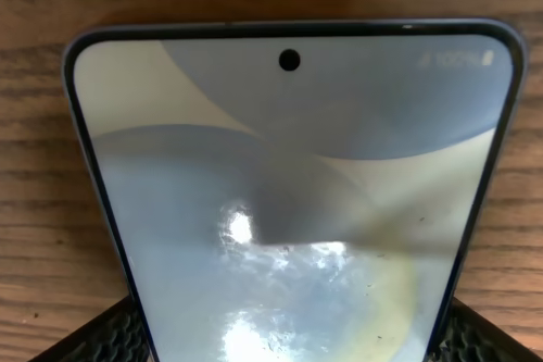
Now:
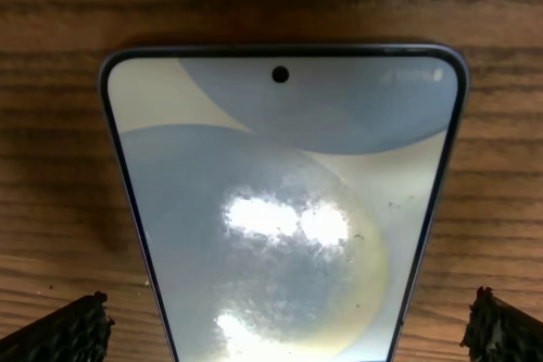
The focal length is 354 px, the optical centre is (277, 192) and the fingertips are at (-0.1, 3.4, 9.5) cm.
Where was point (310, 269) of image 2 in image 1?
[323, 295]
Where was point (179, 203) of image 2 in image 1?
[165, 220]
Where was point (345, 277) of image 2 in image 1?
[366, 305]
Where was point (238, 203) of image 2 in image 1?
[238, 220]
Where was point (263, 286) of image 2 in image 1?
[268, 316]
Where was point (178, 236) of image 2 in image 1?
[166, 257]
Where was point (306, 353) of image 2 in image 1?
out of view
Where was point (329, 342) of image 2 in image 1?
out of view
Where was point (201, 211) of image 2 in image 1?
[192, 229]
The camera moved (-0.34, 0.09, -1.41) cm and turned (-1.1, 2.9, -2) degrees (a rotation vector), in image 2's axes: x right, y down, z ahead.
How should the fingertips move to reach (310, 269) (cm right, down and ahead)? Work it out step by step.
Same point in image 1: (323, 295)
Lens distortion: small, but the parallax is too slight for a reliable depth
Estimated depth: about 9.8 cm
Right of the camera = (x - centre x) * depth / focal length = (310 - 277) * 9.8 / 354 = 0.9 cm
Down from the camera = (y - centre y) * depth / focal length = (269 - 192) * 9.8 / 354 = 2.1 cm
Offset = (right, down, depth) - fingertips = (0.9, 2.1, 9.8) - (-0.1, 3.4, 9.5) = (1.0, -1.3, 0.3) cm
Would closing now pinch that exact spot? maybe
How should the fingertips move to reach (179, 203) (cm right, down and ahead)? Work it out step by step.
Same point in image 1: (165, 220)
Lens distortion: small
Without the rotation = (165, 220) rotated by (1.1, -2.9, 2) degrees = (144, 209)
Parallax in x = 144 - 179 = -35 px
Pixels from centre = 144 - 277 = -133 px
Depth = (focal length * move right - pixels from centre * move ahead) / parallax = (354 * (-0.34) - (-133) * (-1.41)) / (-35) = (-120.36 - 187.53) / (-35) = -307.89 / (-35) = 8.8 cm
Right of the camera = (x - centre x) * depth / focal length = (179 - 277) * 8.8 / 354 = -2.4 cm
Down from the camera = (y - centre y) * depth / focal length = (203 - 192) * 8.8 / 354 = 0.3 cm
Offset = (right, down, depth) - fingertips = (-2.4, 0.3, 8.8) - (-0.1, 3.4, 9.5) = (-2.3, -3.1, -0.7) cm
Would closing now pinch that exact spot? no
